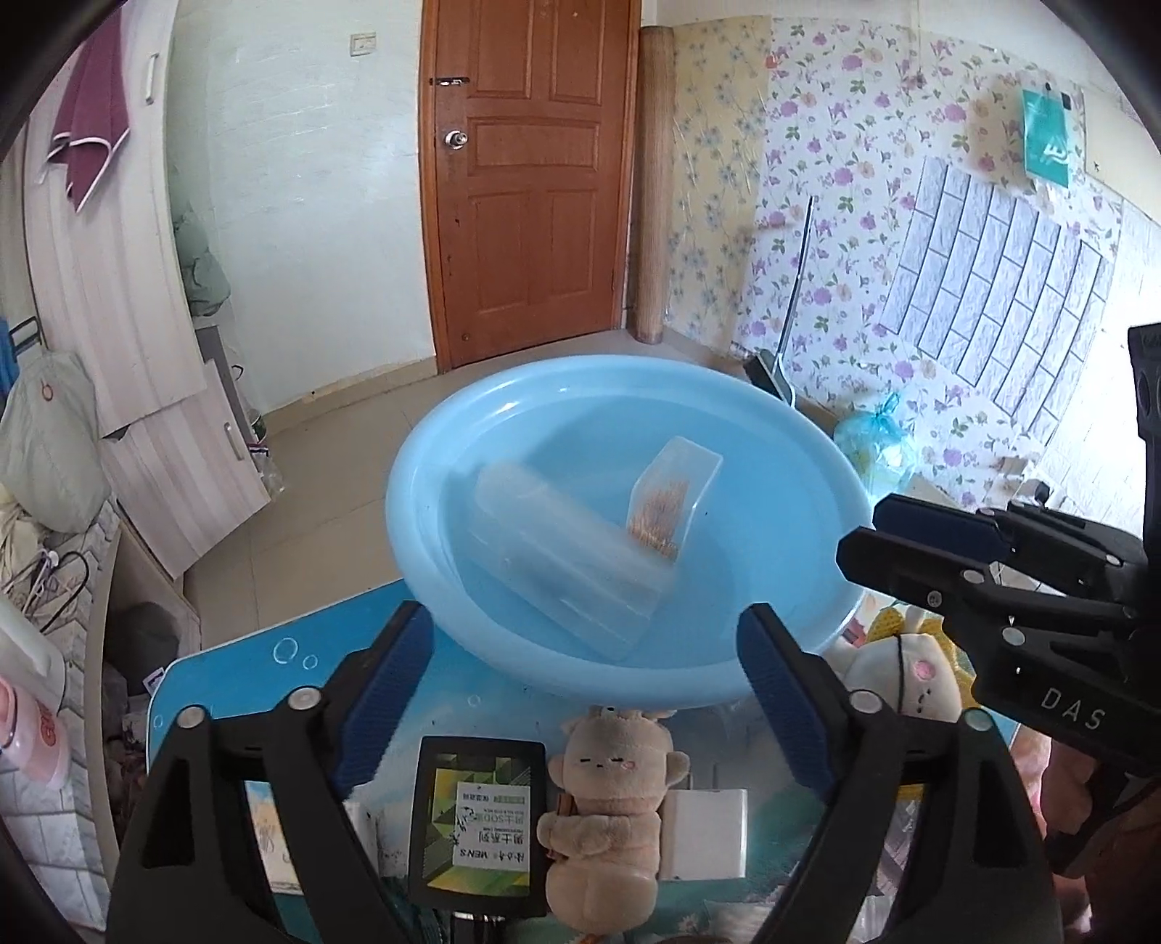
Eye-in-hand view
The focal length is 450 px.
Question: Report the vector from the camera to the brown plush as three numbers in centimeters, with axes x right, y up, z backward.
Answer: [0.9, -12.2, -14.3]

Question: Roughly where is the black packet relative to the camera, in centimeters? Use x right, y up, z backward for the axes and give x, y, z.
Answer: [-4.7, -14.3, -15.2]

